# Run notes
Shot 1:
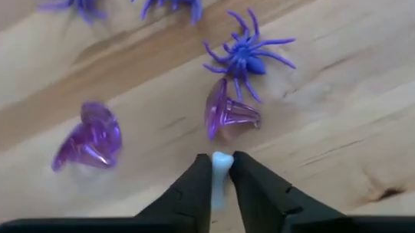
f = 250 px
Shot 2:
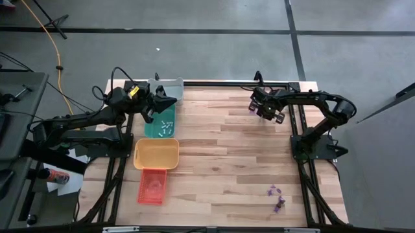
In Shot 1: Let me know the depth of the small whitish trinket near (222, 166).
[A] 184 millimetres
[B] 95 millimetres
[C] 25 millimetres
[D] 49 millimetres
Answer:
B
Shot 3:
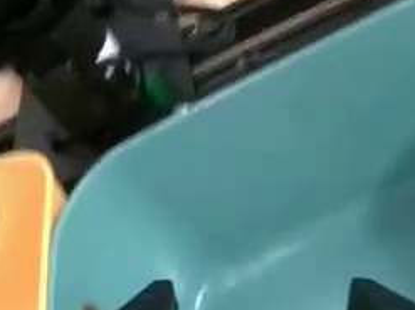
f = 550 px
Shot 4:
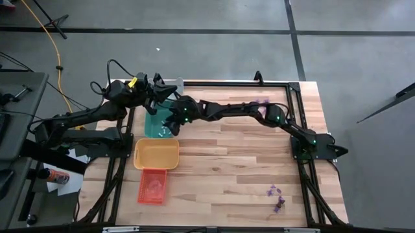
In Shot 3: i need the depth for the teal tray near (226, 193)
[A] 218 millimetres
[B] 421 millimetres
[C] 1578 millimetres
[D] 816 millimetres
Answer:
A
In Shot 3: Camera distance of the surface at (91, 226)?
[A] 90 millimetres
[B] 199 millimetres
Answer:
B
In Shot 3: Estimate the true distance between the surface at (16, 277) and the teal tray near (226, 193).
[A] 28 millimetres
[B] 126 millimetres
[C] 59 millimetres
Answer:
B
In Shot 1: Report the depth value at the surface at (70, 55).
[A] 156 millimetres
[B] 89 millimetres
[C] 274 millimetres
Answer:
B
